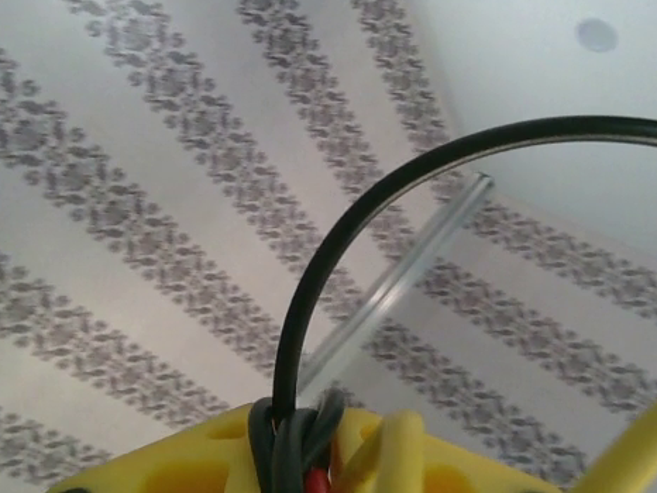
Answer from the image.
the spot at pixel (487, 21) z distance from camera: 148.0 centimetres
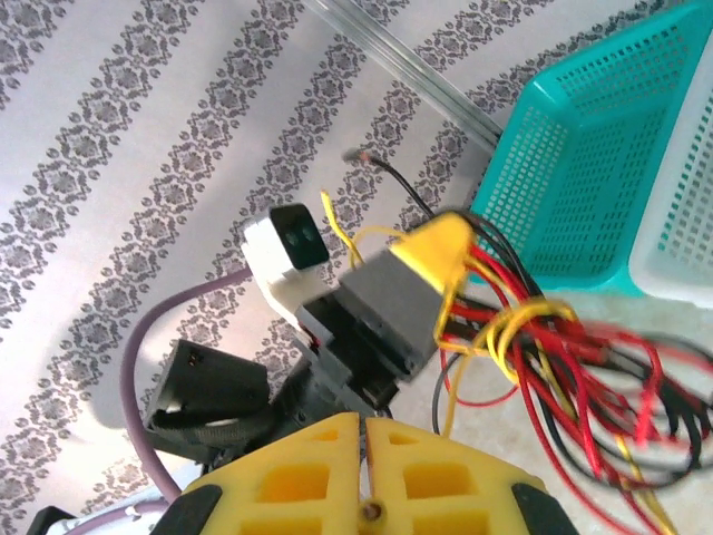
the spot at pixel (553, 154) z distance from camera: 67.1 centimetres
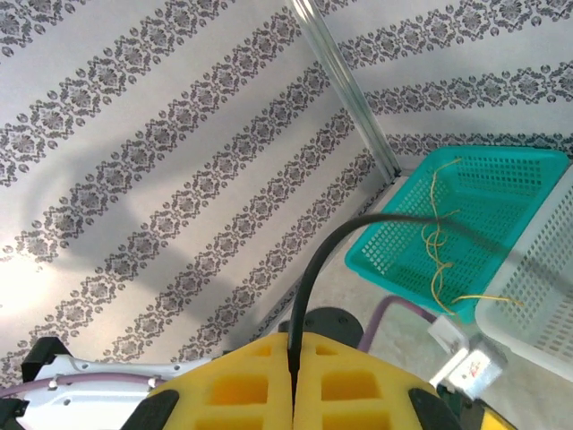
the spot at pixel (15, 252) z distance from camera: 60.1 centimetres
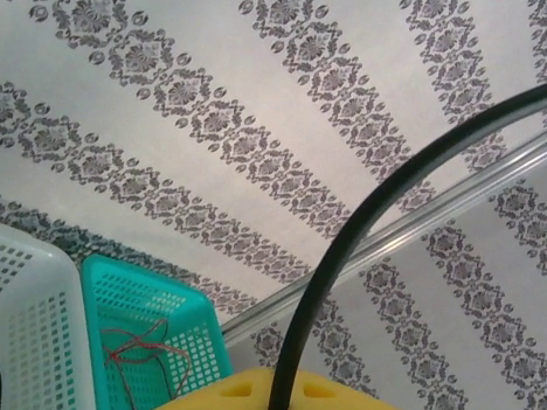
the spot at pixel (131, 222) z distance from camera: 62.5 centimetres
